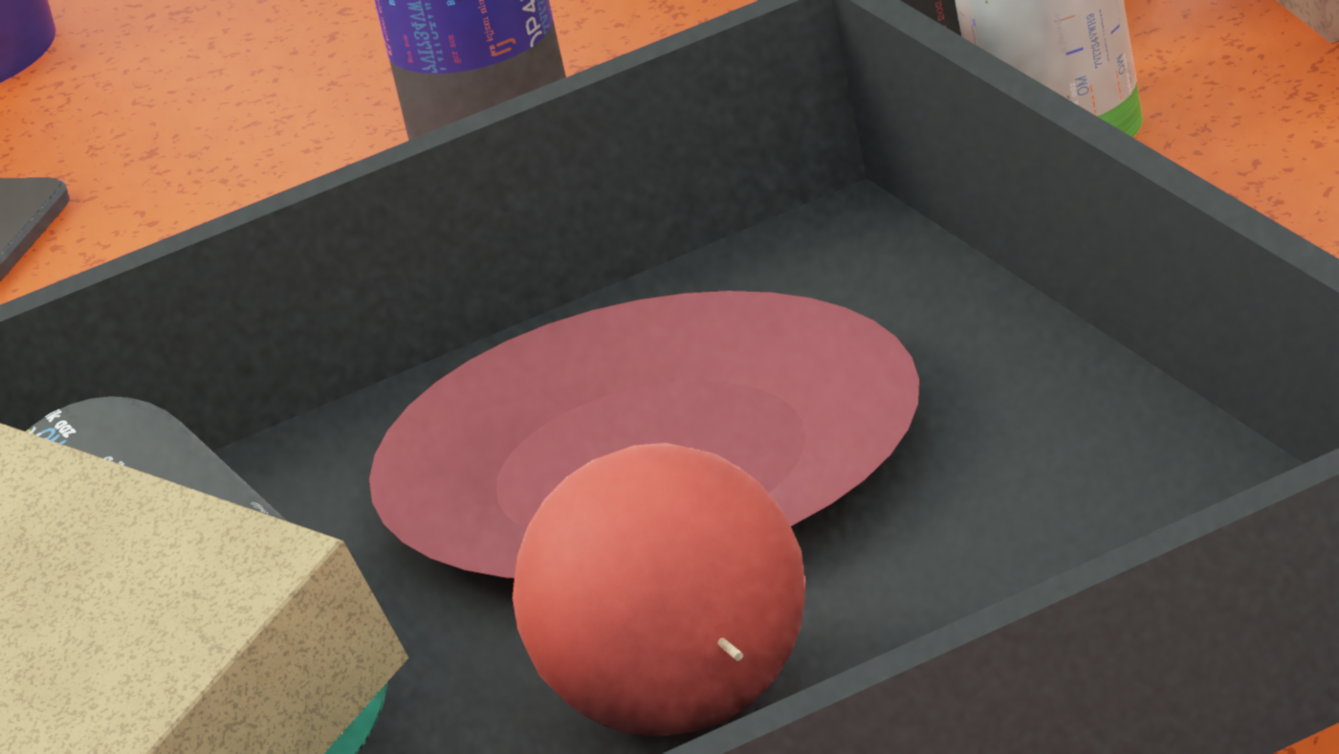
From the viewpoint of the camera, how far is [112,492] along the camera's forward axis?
1.47 m

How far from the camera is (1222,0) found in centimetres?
188.3

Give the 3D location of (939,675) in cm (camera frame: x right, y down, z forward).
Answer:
(7.1, 7.8, 139.9)

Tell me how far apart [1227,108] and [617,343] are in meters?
0.24

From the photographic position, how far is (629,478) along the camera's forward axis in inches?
58.61

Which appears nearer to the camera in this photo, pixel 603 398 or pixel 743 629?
pixel 743 629

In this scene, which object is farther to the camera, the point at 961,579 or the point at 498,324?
the point at 498,324

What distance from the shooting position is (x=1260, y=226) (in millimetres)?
1569

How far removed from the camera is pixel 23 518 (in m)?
1.48

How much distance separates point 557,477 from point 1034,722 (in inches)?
11.08

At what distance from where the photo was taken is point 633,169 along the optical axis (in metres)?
1.76

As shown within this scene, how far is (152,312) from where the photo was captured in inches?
66.92

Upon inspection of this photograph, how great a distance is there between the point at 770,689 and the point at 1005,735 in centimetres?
13.4

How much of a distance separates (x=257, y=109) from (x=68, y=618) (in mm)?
550

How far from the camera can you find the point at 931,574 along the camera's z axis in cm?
157.4

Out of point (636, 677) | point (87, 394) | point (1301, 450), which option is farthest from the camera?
point (87, 394)

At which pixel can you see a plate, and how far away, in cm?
(644, 384), 170.2 cm

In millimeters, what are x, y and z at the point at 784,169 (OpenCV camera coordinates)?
(39, -70, 1792)
